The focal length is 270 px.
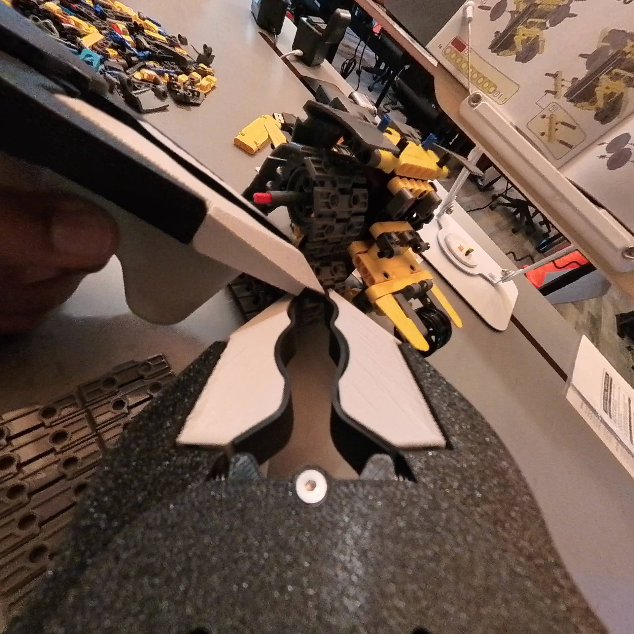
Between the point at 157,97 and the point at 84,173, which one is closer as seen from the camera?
the point at 84,173

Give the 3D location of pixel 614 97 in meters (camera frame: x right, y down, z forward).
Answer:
(0.239, -0.177, 0.214)

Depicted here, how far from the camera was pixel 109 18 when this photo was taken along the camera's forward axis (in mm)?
281

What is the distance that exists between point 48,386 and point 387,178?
20.4 cm

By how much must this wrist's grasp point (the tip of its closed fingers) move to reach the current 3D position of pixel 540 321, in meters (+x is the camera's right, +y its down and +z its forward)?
(0.352, 0.022, 0.266)

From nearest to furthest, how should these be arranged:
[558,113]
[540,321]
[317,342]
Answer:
1. [317,342]
2. [558,113]
3. [540,321]

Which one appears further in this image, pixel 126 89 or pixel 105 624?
pixel 126 89

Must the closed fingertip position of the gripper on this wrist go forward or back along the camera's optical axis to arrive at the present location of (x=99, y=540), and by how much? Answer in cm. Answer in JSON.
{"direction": "back", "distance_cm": 10.5}

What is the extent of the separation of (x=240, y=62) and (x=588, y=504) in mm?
686

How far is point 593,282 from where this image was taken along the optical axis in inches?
59.57

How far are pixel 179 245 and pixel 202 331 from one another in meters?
0.088

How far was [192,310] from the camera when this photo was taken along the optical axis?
4.39 inches

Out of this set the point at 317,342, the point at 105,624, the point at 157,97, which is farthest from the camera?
the point at 157,97

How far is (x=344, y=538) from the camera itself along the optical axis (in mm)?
45

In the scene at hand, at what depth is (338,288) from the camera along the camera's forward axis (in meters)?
0.169

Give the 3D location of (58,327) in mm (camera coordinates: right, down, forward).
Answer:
(-135, 5, 139)

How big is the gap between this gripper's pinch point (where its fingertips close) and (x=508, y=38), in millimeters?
312

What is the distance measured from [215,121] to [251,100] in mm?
95

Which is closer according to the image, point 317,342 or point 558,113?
point 317,342

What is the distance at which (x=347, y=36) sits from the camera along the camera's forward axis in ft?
10.349

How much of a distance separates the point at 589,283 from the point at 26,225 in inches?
86.95

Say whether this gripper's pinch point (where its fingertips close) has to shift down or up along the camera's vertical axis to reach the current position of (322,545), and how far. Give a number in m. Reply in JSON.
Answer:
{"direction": "down", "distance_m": 0.052}

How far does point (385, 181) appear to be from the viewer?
0.505 feet

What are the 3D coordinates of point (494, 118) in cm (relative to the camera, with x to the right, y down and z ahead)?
(16.3, -18.3, 24.5)

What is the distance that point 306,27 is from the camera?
479mm

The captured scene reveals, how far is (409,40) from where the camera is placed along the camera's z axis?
132.7cm

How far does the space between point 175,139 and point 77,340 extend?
0.210 meters
